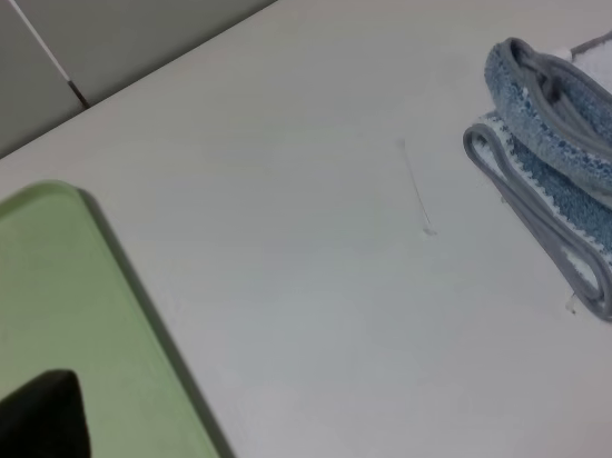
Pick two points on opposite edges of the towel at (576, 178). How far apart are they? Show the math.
True size: about 15.8 cm
Opposite edges: (576, 48), (576, 295)
Apparent size = 295 - 48 = 247 px
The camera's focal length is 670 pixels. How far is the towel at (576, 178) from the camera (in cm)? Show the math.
Depth = focal length * true size / apparent size = 670 * 15.8 / 247 = 42.9 cm
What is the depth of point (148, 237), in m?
0.51
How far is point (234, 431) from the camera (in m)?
0.43
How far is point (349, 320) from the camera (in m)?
0.46
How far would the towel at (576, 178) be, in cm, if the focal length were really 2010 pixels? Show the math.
Depth = focal length * true size / apparent size = 2010 * 15.8 / 247 = 128.6 cm
